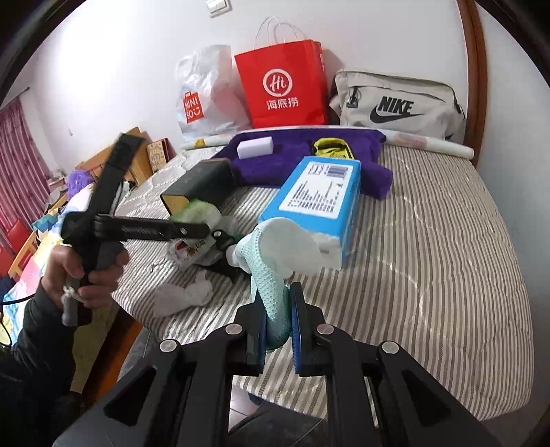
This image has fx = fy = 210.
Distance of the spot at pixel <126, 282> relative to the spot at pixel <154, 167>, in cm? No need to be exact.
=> Approximately 93 cm.
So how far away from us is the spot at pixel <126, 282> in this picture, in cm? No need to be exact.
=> Its depth is about 27 cm.
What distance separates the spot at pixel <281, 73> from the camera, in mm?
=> The spot at pixel <281, 73> sits about 458 mm away.
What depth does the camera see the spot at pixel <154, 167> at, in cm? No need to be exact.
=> It's about 97 cm away.
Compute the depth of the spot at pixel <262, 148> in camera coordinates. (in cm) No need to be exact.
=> About 46 cm.
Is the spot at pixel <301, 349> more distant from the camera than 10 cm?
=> no
